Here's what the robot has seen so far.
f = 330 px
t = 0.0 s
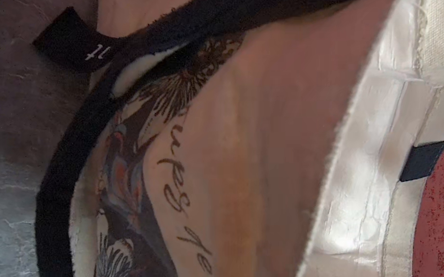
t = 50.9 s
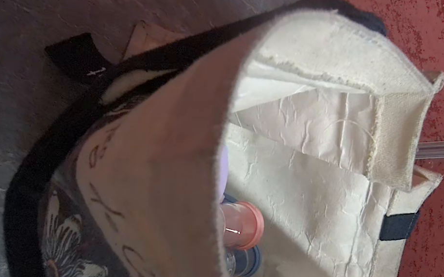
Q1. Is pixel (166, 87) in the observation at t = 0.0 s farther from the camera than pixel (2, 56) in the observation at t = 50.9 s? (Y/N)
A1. N

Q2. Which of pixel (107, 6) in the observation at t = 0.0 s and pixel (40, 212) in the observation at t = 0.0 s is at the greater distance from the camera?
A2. Pixel (107, 6) in the observation at t = 0.0 s

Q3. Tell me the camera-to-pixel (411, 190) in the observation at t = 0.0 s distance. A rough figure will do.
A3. 29 cm

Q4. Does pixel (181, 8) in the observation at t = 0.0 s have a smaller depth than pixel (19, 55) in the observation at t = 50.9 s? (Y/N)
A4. Y

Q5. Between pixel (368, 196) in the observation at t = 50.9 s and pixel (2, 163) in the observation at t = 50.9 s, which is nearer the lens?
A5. Pixel (2, 163) in the observation at t = 50.9 s

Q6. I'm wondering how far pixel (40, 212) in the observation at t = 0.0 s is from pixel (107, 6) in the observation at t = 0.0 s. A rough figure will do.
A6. 16 cm

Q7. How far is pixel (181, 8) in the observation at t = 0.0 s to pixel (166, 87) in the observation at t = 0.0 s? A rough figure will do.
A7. 3 cm

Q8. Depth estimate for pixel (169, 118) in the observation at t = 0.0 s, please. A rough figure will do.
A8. 13 cm

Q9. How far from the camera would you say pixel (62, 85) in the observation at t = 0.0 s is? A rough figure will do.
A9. 25 cm

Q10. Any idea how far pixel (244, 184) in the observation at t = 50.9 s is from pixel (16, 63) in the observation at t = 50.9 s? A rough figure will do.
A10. 23 cm

